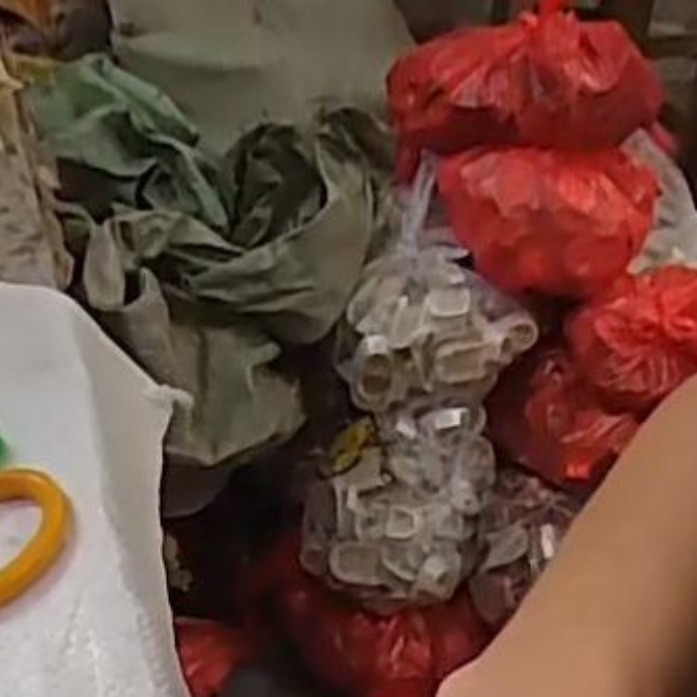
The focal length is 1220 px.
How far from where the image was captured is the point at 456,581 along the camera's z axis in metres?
1.25

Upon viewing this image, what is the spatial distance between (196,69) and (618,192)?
19.30 inches

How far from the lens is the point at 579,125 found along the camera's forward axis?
1.24 m

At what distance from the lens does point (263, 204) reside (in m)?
1.24

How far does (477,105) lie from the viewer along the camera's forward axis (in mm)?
1283

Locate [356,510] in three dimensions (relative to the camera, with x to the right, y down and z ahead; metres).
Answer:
(0.009, 0.163, 1.208)

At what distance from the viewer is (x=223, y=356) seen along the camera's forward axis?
1.17 m

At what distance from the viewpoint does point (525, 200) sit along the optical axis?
1.22 metres

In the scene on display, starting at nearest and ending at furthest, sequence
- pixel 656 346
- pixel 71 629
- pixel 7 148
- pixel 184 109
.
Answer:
pixel 71 629
pixel 7 148
pixel 656 346
pixel 184 109

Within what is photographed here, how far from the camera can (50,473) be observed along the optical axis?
448 millimetres

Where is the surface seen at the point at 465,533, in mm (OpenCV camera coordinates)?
(120, 191, 1239)

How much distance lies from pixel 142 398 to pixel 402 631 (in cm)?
76.0

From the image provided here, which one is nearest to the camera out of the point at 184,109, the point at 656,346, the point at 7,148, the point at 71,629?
the point at 71,629

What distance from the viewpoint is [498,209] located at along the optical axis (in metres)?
1.22

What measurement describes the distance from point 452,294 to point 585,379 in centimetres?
15.9

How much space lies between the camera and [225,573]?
1370mm

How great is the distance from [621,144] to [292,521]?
21.38 inches

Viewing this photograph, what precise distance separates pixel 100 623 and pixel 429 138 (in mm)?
1007

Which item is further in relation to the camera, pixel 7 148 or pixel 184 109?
pixel 184 109

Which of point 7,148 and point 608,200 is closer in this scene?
point 7,148

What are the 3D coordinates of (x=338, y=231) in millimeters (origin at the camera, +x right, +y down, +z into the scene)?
(-10, -114, 1212)

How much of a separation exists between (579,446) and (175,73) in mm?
604

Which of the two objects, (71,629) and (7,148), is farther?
(7,148)
